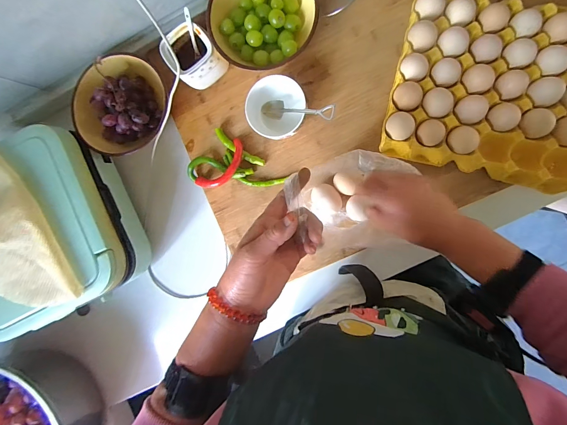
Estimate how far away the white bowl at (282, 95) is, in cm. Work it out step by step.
Edge pixels: (276, 74), (276, 140)
Actual span ≈ 11.3 cm
Apparent span = 140 − 74 = 66 px
Focal length ≈ 300 px
Distance from the camera = focal length × actual span ÷ apparent span = 300 × 11.3 ÷ 66 = 51.4 cm
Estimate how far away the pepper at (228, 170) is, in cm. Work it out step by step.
Edge pixels: (242, 142), (199, 187)
Actual span ≈ 10.9 cm
Apparent span = √((242 − 199)² + (187 − 142)²) = 62 px
Distance from the camera = focal length × actual span ÷ apparent span = 300 × 10.9 ÷ 62 = 52.7 cm
